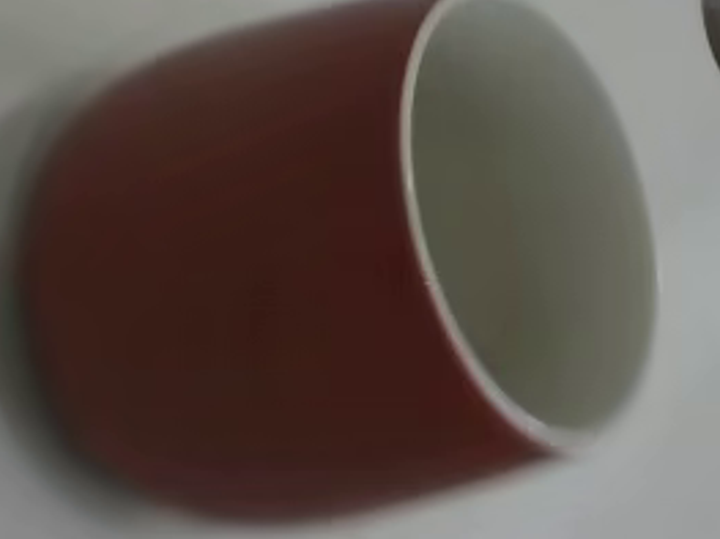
**Wider than 20 cm? I mean the red cup.
a) No
b) Yes**
a

**How far does the camera sit from the red cup?
a) 14 cm
b) 8 cm
c) 25 cm**
c

